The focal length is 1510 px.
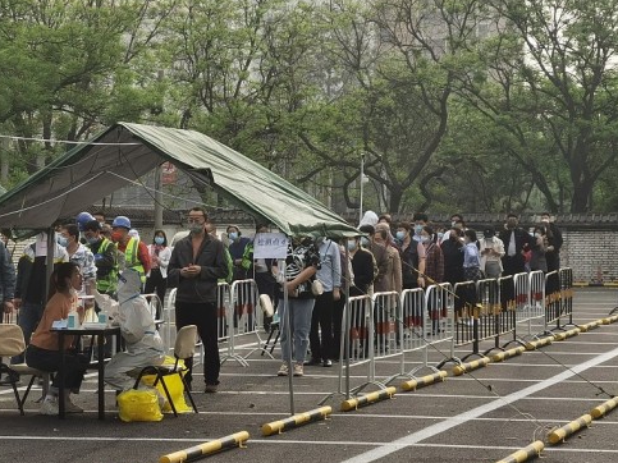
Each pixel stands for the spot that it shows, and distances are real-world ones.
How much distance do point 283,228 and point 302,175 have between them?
1798 inches

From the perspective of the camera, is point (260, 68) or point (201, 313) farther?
point (260, 68)

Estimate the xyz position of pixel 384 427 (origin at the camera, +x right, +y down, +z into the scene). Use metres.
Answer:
(0.69, 1.81, 13.86)

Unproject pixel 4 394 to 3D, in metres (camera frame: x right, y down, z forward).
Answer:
(-3.39, 1.82, 16.71)

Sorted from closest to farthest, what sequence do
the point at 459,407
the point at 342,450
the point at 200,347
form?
the point at 342,450 → the point at 459,407 → the point at 200,347

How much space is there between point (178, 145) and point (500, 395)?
468 cm

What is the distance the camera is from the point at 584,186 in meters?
58.3

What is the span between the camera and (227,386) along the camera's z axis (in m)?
17.5

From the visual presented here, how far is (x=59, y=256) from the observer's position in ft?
60.2

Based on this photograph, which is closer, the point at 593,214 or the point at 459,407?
the point at 459,407

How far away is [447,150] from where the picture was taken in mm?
59285

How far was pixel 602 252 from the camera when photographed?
5311 cm

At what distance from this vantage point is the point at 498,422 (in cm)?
1425

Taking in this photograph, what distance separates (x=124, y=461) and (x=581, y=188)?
48.1 metres

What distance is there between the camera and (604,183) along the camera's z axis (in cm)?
6153

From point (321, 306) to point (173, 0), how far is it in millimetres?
32738

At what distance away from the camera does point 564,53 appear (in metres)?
55.9

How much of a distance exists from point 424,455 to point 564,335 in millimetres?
13273

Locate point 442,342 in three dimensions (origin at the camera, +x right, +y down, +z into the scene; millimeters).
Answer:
(1775, 1477, 20125)

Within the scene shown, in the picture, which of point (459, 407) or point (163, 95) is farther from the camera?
point (163, 95)

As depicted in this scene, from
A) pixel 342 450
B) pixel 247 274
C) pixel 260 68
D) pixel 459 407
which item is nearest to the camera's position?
pixel 342 450

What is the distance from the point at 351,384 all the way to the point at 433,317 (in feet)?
7.37

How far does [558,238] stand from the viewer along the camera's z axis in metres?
31.4
